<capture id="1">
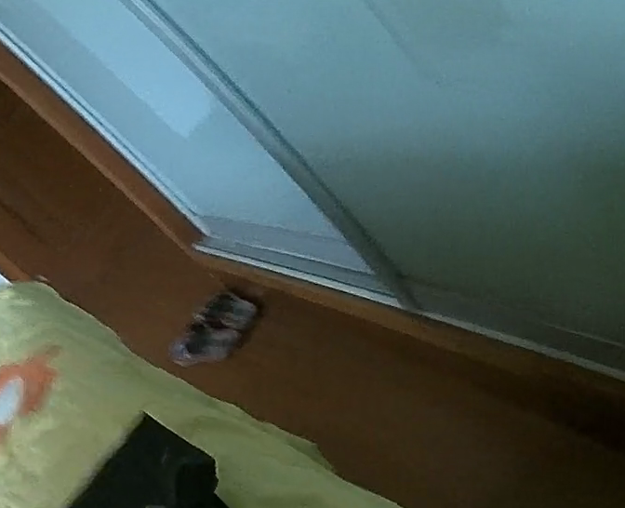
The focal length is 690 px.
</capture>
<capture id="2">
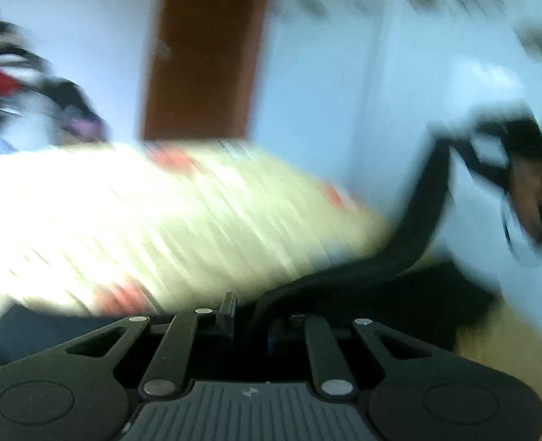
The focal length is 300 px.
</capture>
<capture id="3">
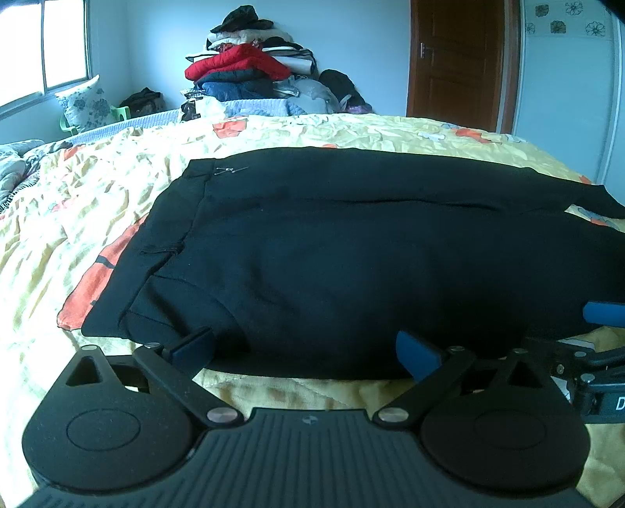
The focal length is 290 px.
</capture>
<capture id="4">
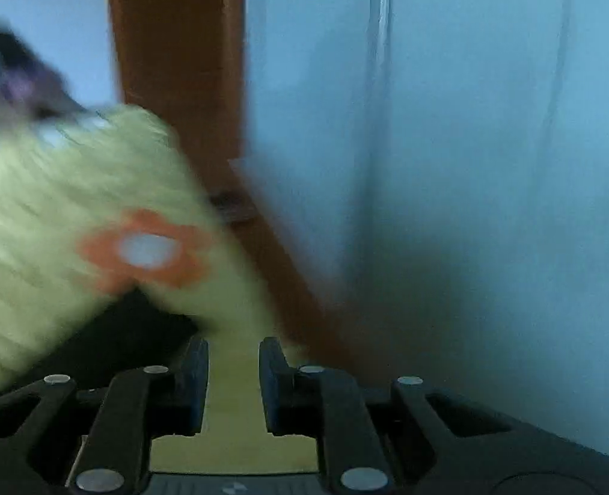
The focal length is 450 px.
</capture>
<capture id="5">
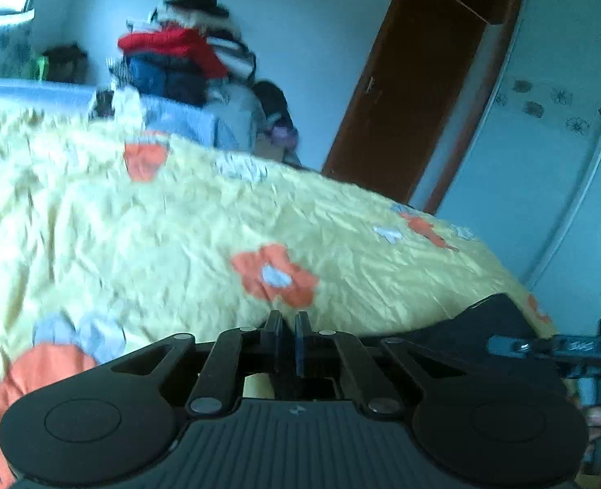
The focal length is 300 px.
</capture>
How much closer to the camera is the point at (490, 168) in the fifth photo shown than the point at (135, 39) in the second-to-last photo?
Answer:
838mm
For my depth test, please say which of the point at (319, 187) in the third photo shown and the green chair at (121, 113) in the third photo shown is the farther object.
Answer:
the green chair at (121, 113) in the third photo shown
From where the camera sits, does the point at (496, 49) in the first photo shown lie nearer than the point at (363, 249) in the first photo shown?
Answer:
yes
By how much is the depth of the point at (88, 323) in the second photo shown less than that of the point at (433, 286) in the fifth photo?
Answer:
262mm
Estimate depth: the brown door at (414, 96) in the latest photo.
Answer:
2240mm
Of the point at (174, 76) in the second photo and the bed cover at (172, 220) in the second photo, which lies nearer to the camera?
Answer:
the bed cover at (172, 220) in the second photo
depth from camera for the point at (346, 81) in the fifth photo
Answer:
2192mm
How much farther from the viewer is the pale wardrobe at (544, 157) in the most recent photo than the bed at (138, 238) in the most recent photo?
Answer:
590mm
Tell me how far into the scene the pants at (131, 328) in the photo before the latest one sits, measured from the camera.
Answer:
232mm
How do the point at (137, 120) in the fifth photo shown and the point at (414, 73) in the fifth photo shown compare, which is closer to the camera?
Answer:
the point at (137, 120) in the fifth photo shown
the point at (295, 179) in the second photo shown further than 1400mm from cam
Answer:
no
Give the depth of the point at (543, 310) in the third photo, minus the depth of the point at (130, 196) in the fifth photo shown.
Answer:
-176mm
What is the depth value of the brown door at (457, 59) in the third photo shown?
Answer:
1823mm
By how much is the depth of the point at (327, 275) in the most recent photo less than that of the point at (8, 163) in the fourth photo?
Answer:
68mm
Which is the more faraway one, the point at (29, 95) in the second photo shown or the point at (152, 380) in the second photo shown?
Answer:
the point at (29, 95) in the second photo shown
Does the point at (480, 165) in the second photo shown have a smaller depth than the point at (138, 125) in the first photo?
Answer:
yes
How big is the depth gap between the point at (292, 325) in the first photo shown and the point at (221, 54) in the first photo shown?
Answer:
641mm
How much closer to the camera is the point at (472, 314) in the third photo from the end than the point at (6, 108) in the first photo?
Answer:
2160mm
